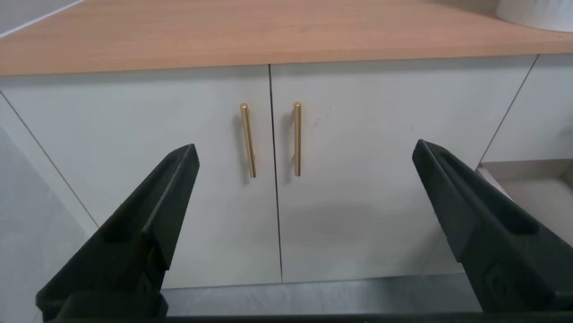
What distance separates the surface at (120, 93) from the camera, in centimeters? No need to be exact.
approx. 38 cm
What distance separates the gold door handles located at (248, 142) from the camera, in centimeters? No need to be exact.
approx. 44 cm
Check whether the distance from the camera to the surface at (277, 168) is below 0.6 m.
yes
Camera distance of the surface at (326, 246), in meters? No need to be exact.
approx. 0.66 m
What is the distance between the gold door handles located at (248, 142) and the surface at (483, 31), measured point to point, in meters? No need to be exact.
approx. 0.36 m
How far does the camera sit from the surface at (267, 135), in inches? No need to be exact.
approx. 17 in
